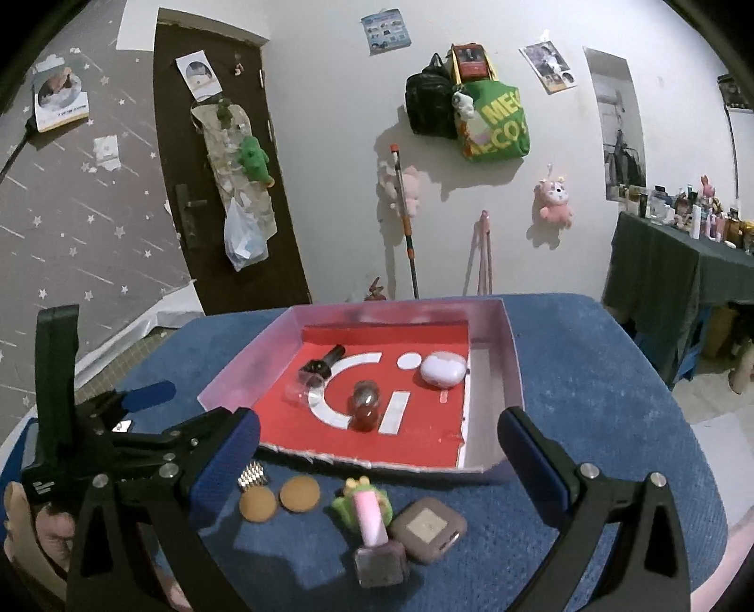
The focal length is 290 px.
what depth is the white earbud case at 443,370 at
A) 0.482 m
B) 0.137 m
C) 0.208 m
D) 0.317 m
D
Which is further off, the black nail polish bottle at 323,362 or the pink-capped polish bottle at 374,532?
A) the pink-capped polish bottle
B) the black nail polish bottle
B
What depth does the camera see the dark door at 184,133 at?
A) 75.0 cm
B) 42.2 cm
A
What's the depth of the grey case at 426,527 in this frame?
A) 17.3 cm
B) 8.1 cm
A
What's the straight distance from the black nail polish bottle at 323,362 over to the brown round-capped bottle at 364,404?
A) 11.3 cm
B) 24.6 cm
A
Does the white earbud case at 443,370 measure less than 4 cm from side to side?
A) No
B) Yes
A
